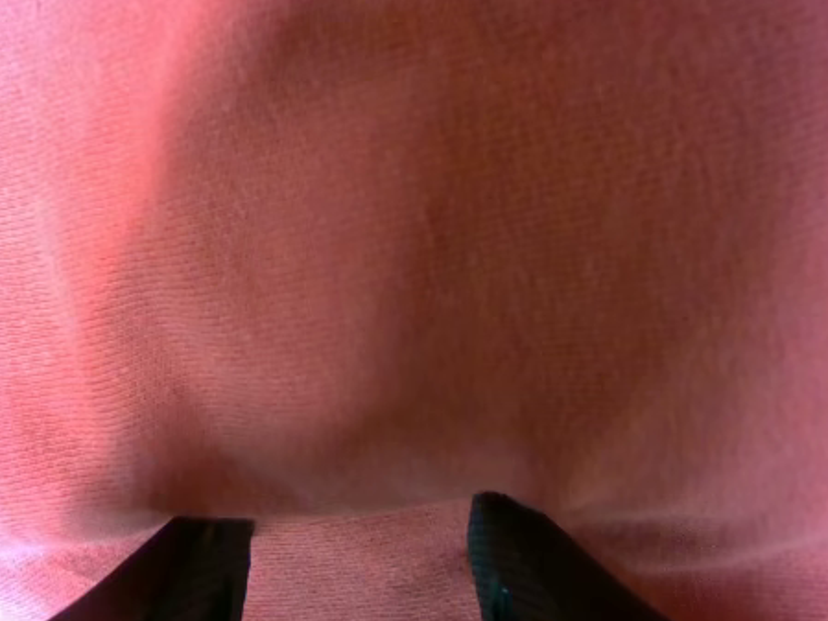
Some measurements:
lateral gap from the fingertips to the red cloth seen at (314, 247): left: 6 millimetres
